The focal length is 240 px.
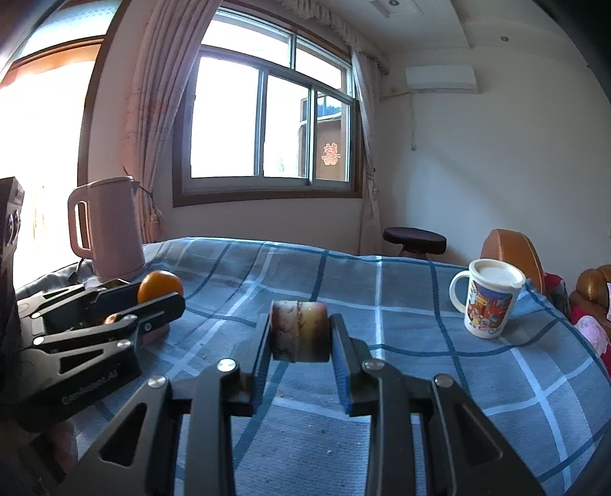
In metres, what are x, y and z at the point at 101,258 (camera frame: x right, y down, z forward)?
(-0.436, -0.006, 0.380)

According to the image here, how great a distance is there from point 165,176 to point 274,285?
1.038 metres

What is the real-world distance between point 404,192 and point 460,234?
767 mm

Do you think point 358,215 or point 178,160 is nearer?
point 178,160

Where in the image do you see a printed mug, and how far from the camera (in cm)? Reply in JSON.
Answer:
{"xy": [487, 300], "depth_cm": 23.6}

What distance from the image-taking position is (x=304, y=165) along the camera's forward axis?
1877 mm

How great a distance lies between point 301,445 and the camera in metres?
0.141

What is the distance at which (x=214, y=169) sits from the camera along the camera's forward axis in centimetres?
133.4

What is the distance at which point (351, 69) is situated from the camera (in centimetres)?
186.6

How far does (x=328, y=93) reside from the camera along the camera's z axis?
176.4 cm

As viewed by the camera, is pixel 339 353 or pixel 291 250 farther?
pixel 291 250

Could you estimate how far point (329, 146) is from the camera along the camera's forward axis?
206.5cm

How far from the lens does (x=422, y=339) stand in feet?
0.886

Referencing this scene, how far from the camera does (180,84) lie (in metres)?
0.819

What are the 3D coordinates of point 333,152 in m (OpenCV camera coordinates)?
(0.346, -1.080, 2.128)

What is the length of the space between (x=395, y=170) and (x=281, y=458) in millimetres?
2704

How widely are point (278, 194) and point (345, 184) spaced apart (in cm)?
91.8

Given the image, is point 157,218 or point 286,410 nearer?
point 286,410
